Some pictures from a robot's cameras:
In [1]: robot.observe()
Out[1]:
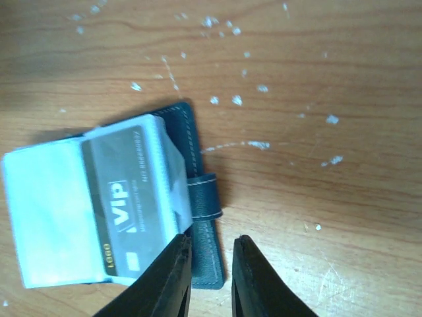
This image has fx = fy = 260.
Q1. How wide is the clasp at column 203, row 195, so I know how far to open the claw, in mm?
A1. around 14 mm

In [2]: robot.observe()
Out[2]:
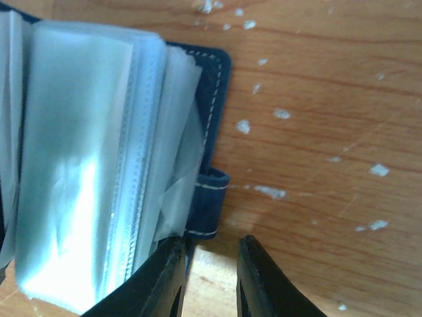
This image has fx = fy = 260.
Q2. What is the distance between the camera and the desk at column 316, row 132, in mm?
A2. around 84 mm

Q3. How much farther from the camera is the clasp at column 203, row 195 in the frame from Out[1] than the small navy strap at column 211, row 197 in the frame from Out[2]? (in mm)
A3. 33 mm

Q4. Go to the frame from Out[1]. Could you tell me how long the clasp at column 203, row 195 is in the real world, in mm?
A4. around 22 mm

